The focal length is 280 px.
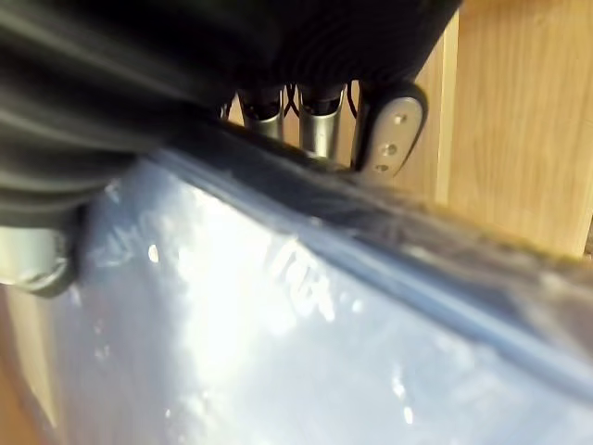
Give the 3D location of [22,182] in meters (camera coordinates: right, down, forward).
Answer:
(-0.064, -0.012, 0.067)

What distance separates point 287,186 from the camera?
0.069m

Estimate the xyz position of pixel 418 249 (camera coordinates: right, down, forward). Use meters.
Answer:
(0.027, 0.003, 0.057)

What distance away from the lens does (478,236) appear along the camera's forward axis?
0.069 m

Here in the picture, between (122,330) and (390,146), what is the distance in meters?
0.111

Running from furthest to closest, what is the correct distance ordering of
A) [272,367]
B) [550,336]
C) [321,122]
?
1. [321,122]
2. [272,367]
3. [550,336]

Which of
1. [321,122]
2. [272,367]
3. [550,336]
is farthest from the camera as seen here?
[321,122]

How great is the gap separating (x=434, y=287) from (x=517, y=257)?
0.030 metres

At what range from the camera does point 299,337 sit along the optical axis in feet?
0.210

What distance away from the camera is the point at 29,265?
83 mm

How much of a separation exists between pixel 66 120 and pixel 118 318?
67 mm

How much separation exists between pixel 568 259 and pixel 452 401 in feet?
0.176

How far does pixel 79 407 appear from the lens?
0.443 ft

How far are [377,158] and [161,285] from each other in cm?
8.0

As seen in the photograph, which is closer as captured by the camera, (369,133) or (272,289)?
(272,289)

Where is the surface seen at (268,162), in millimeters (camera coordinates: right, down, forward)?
(-5, -19, 75)

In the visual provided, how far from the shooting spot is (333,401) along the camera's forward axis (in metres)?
0.065

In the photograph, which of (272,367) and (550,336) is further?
(272,367)

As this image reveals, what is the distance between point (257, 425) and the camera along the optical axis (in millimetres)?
77

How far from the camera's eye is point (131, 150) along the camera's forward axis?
0.072 metres

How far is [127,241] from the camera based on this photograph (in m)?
0.085

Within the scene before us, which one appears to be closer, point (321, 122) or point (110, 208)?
point (110, 208)
